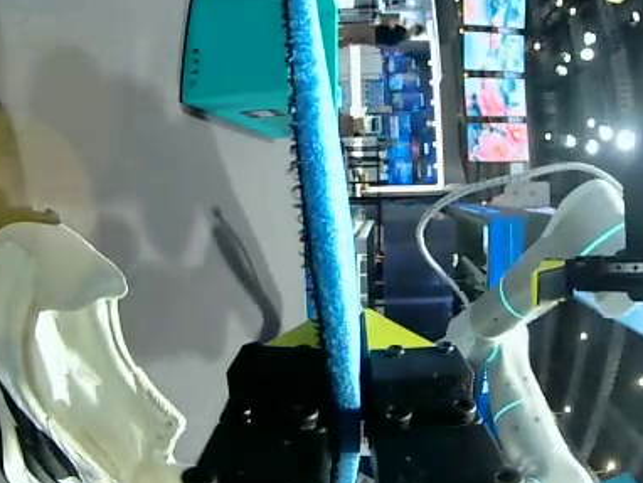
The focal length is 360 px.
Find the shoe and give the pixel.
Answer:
(61, 371)

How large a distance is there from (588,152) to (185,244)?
20.662ft

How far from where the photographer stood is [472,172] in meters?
5.932

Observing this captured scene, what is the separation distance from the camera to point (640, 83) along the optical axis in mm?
3096

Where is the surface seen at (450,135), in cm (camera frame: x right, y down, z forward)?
(230.6, -187.9, 590.4)

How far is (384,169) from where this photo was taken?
6252mm

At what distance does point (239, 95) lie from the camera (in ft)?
1.206

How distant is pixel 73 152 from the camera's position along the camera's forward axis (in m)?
0.231

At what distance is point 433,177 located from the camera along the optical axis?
6.105 metres

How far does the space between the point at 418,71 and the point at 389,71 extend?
52.9 centimetres

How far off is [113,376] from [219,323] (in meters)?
0.318

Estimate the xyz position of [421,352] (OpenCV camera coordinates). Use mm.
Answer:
(22, 27, 78)

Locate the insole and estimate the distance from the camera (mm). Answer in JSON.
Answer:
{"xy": [322, 184], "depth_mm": 62}

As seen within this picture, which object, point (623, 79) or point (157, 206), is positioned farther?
point (623, 79)

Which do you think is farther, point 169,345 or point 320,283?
point 169,345

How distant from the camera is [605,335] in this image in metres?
4.190

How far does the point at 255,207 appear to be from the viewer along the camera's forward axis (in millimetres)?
645

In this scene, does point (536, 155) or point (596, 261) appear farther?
point (536, 155)

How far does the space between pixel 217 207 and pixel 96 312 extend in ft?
1.133
